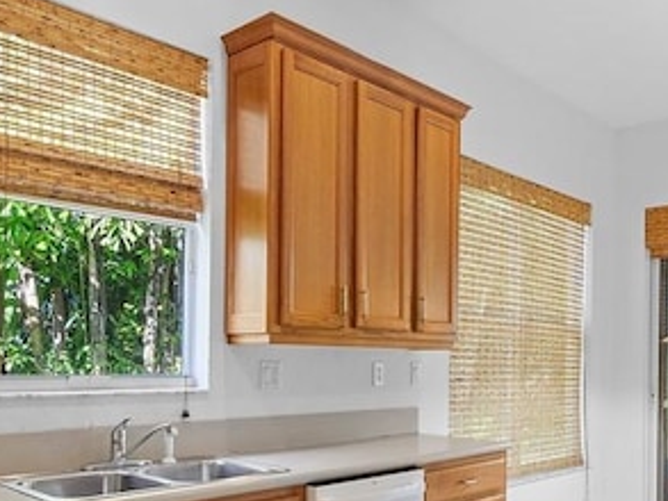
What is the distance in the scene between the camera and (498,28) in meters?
4.13

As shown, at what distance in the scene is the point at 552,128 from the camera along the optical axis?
4.94 metres

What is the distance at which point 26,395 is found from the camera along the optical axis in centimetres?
249

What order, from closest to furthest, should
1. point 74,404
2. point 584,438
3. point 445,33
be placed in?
point 74,404 → point 445,33 → point 584,438

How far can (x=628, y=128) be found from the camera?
545 cm

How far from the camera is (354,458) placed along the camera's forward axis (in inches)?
111

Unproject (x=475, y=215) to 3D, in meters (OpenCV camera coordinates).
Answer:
(0.81, -0.19, 4.28)

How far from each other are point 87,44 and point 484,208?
2.34 m

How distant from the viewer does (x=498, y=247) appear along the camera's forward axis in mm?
4422

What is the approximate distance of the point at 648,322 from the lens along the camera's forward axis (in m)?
5.16

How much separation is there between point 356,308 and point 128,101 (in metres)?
1.11

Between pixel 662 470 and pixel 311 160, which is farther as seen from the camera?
pixel 662 470

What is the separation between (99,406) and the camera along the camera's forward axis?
264cm

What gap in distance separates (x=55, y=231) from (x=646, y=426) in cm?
408

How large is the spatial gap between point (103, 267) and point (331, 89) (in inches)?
43.2

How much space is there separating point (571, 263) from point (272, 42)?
114 inches

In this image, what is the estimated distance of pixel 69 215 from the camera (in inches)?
112

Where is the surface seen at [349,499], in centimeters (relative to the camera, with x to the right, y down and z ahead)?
(6, 87, 254)

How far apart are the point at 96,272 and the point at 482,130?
7.87ft

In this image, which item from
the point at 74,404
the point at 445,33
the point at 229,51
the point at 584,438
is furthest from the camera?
the point at 584,438

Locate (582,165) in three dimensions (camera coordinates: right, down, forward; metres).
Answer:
(1.72, -0.58, 5.15)

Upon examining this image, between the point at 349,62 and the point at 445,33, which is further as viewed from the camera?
the point at 445,33

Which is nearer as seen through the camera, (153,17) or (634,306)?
(153,17)
